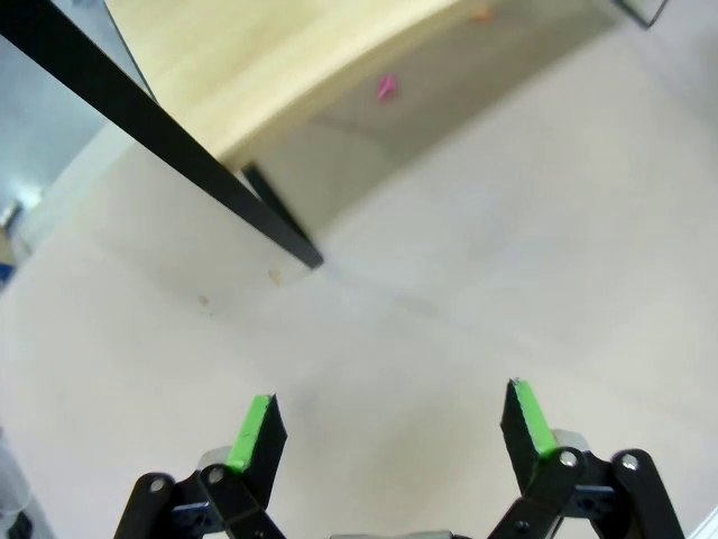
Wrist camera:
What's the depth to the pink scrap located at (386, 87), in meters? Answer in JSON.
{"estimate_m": 0.303}
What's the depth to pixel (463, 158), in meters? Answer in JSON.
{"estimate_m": 0.286}
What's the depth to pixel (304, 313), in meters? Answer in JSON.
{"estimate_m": 0.283}
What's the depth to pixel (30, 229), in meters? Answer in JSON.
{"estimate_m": 1.415}
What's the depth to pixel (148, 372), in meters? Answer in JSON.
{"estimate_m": 0.288}
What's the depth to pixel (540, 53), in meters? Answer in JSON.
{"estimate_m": 0.291}
